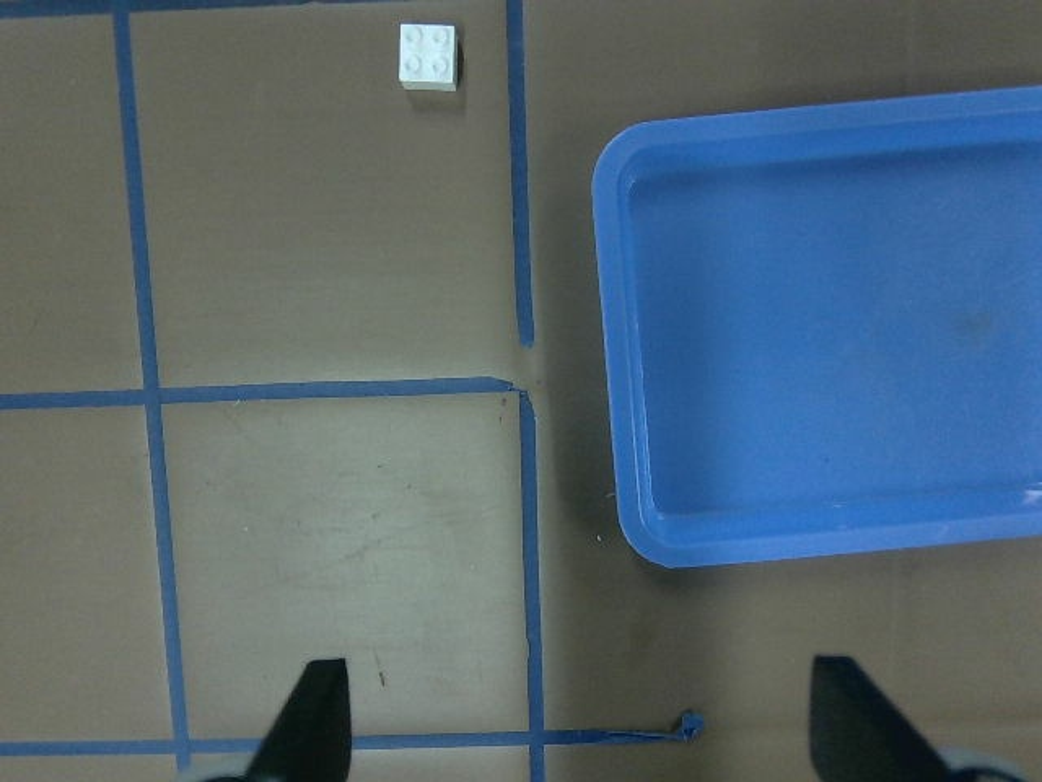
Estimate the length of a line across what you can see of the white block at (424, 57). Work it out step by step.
Real span ≈ 3.4 cm
Edges: (399, 57), (456, 57)
Apparent span = 456 - 399 = 57 px
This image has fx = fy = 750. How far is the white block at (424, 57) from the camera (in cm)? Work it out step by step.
Distance = focal length · real span / apparent span = 750 · 3.4 / 57 = 44.7 cm
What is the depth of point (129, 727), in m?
0.511
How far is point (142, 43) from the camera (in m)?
0.464
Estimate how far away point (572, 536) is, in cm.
49.3
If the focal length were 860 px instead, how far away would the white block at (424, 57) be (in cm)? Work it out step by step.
Distance = focal length · real span / apparent span = 860 · 3.4 / 57 = 51.3 cm
